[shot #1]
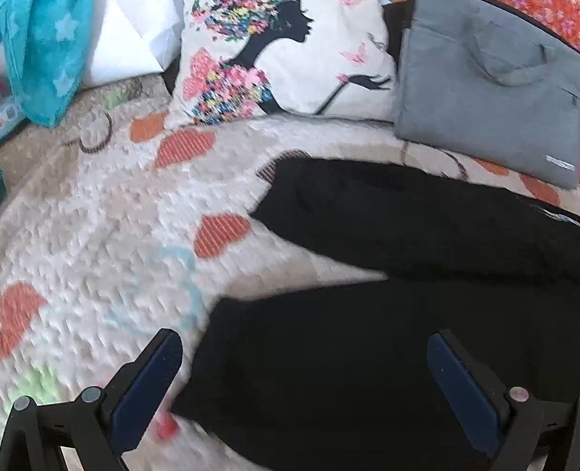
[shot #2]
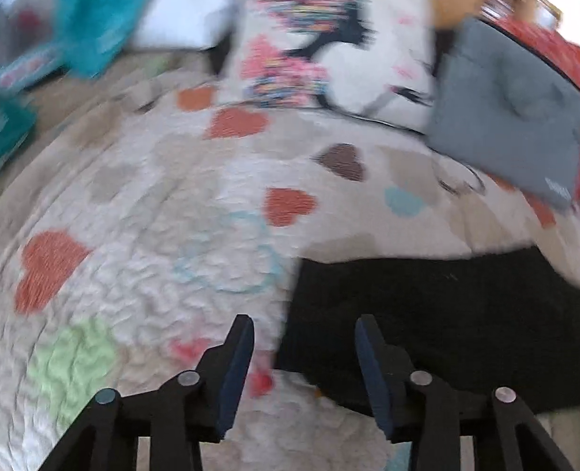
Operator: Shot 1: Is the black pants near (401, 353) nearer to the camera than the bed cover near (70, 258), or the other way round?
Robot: It looks like the black pants is nearer.
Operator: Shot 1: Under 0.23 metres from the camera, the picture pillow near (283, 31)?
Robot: No.
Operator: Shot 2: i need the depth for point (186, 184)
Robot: 0.308 metres from the camera.
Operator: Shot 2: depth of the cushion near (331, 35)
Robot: About 0.377 metres from the camera.
